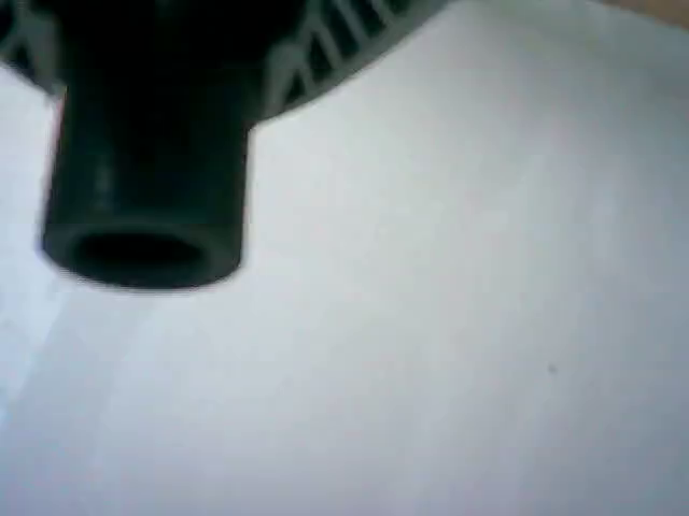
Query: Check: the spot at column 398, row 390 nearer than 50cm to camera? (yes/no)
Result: Yes.
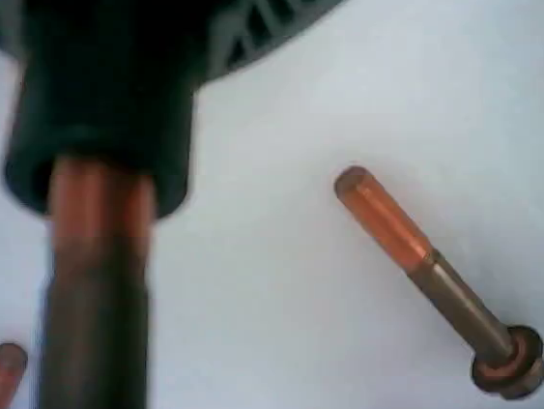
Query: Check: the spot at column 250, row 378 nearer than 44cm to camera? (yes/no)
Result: Yes.
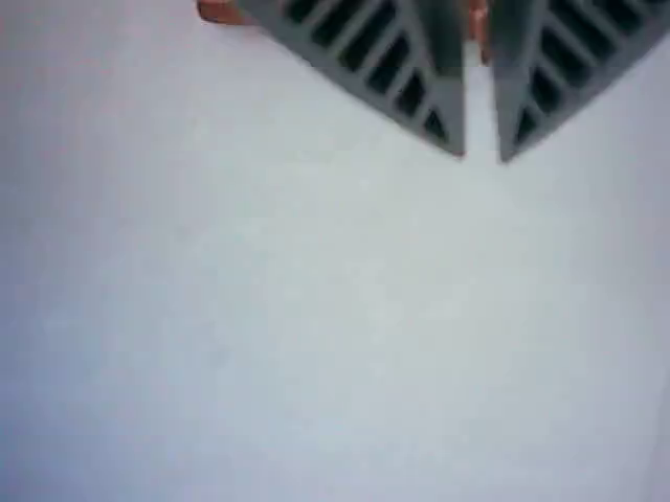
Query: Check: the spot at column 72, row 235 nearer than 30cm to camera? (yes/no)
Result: Yes.
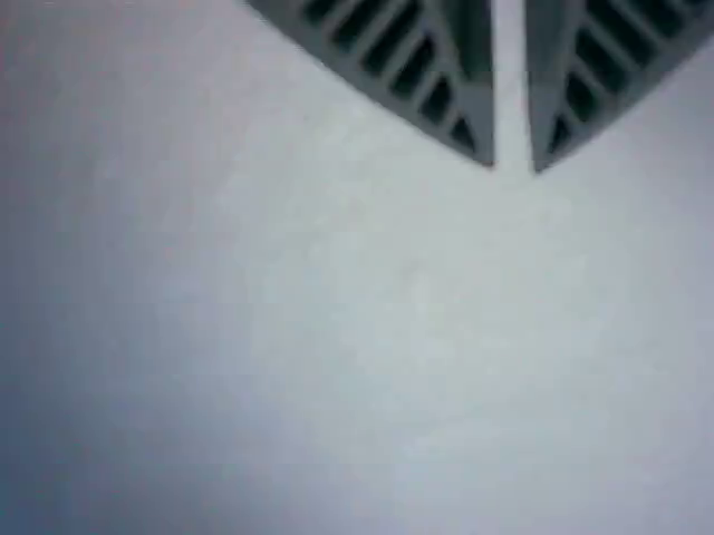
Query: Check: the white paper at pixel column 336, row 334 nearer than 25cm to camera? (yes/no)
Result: Yes.
